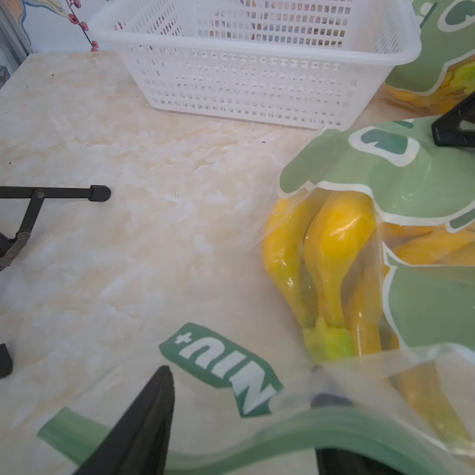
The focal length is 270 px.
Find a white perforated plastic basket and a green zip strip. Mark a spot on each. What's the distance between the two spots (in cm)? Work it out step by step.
White perforated plastic basket: at (291, 63), depth: about 25.9 cm
Green zip strip: at (338, 428), depth: about 6.8 cm
Offset across the image: about 20.1 cm
Depth offset = 25.9 - 6.8 = 19.1 cm
Total distance = sqrt(offset across the image^2 + depth offset^2) = sqrt(20.1^2 + 19.1^2) = 27.7 cm
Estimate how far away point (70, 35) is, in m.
0.498
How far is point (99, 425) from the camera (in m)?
0.183
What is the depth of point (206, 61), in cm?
27.8
